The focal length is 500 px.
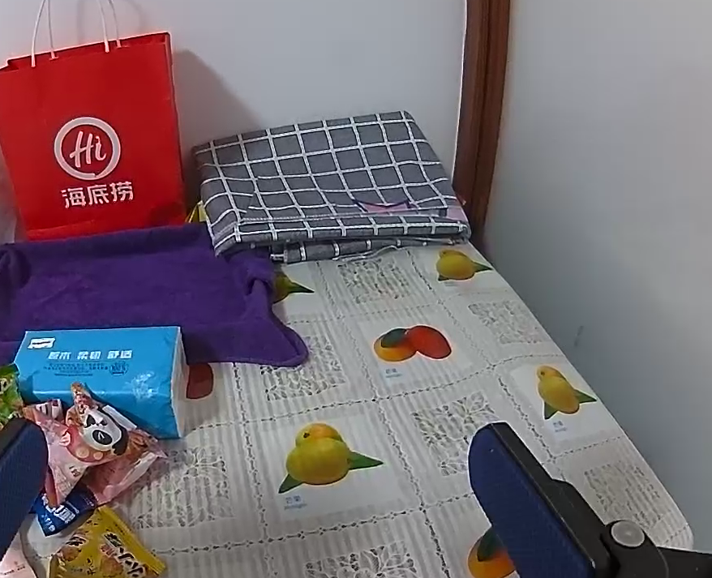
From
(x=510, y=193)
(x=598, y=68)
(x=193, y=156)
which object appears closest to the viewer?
(x=598, y=68)

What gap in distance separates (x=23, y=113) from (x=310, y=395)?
0.46 meters

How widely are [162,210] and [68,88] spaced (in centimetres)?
20.1

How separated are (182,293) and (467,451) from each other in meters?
0.35

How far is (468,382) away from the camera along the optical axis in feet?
1.56

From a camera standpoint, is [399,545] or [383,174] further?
[383,174]

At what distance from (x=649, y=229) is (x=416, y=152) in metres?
0.36

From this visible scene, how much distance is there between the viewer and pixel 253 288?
52.5 cm

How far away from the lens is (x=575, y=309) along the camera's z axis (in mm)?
680

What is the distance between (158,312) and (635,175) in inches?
22.95

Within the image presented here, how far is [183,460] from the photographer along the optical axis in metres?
0.38

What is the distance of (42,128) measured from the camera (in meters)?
0.49

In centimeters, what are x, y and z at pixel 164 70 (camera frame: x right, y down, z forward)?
(-21.2, -25.4, 50.5)

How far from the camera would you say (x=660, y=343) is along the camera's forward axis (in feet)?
1.73

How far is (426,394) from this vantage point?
1.520 ft

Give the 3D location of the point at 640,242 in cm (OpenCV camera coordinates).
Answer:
(35.4, -5.4, 54.4)

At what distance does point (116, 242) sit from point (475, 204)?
596 mm

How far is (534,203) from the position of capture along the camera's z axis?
0.74 meters

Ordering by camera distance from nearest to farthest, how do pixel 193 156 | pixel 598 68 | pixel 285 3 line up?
1. pixel 598 68
2. pixel 285 3
3. pixel 193 156

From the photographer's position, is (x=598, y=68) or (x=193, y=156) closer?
(x=598, y=68)

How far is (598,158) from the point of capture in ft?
1.92

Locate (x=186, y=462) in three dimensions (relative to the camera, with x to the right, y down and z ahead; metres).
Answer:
(-0.134, 0.144, 0.376)

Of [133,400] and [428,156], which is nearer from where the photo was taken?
[133,400]
